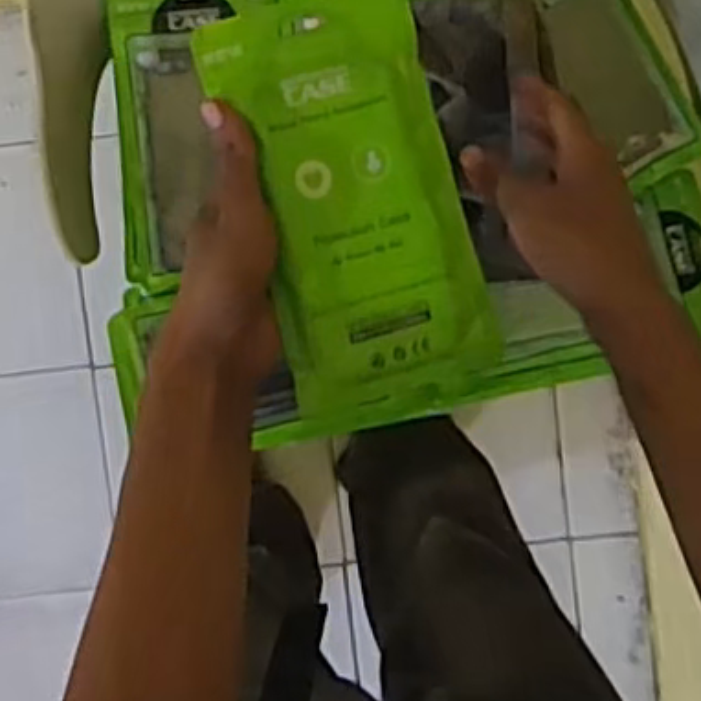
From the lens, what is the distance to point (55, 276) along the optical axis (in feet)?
4.826

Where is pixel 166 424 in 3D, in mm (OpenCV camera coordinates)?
(-88, 35, 515)

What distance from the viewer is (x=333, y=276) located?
563 millimetres

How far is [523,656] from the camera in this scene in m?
0.864

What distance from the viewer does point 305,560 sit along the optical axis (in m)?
1.384

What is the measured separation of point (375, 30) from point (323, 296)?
140mm

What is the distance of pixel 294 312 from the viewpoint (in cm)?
56.4

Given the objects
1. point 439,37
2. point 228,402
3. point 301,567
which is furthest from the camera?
point 301,567

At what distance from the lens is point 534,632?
2.911 ft

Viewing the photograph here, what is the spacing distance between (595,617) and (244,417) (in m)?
1.091

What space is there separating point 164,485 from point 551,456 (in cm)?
107.2

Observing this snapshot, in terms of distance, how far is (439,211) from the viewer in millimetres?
570

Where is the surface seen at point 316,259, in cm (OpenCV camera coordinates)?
(-1.8, -4.7, 56.1)

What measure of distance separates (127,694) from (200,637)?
0.039 metres

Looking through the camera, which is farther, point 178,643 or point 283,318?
point 283,318

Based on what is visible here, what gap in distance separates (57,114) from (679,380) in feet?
1.465

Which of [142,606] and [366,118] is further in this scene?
[366,118]

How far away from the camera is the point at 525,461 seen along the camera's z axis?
151.9 centimetres

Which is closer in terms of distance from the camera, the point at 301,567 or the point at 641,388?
the point at 641,388

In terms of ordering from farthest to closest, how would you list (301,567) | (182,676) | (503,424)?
(503,424)
(301,567)
(182,676)

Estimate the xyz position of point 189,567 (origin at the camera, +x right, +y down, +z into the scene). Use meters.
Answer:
(-0.073, 0.098, 0.494)

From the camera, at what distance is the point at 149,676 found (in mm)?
471

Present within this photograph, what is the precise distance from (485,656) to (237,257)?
460 mm
